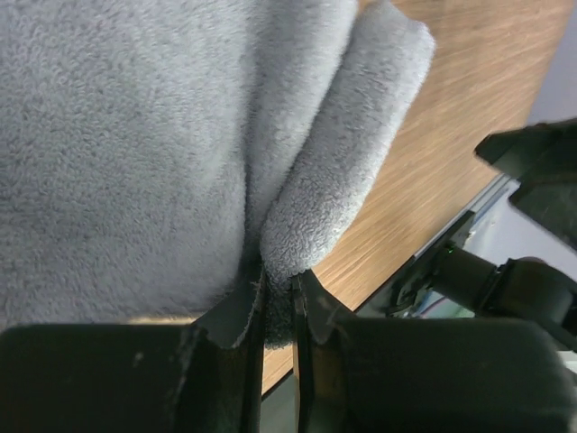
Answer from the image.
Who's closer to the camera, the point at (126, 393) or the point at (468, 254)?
The point at (126, 393)

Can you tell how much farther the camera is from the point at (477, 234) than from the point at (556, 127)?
381 mm

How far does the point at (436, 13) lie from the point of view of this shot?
216 mm

